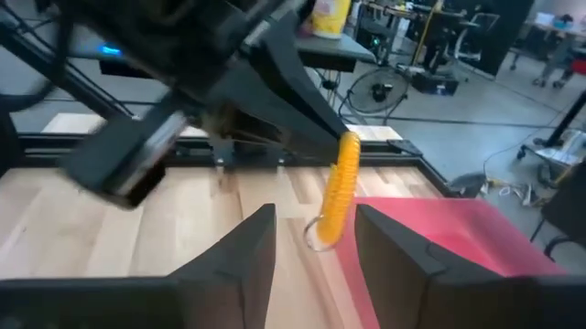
[request] How far are the pincers' tips from the orange spring keychain (centimetres)?
[reply] 2.7
